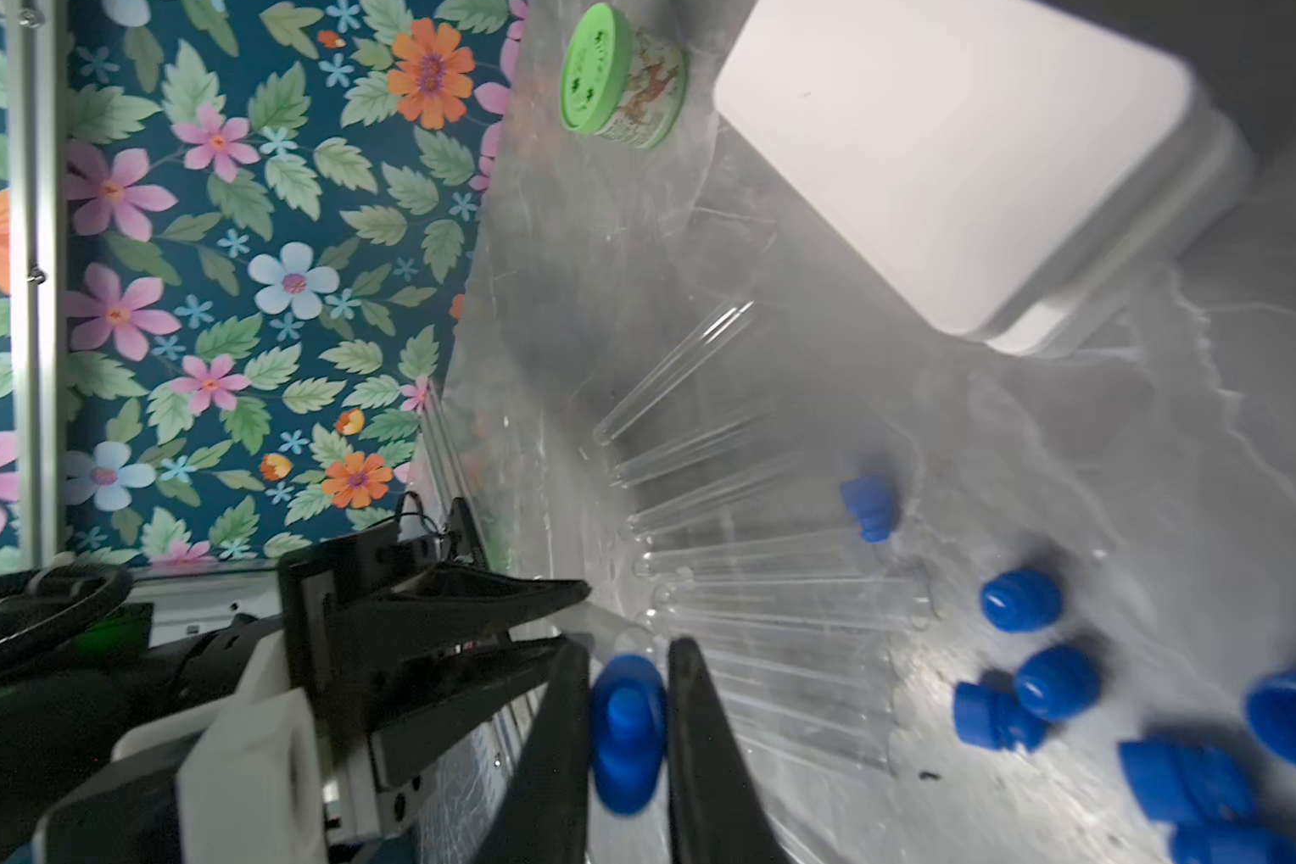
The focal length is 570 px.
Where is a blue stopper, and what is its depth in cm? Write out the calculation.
Location: (1019, 596)
Edges: (983, 610), (1060, 591)
Apparent size = √((1060 - 983)² + (610 - 591)²) = 79 px
Physical size ≈ 2.1 cm
Depth = focal length × physical size / apparent size = 570 × 2.1 / 79 = 15.2 cm
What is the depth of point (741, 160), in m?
0.291
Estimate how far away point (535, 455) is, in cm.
46.4
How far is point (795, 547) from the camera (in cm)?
23.9
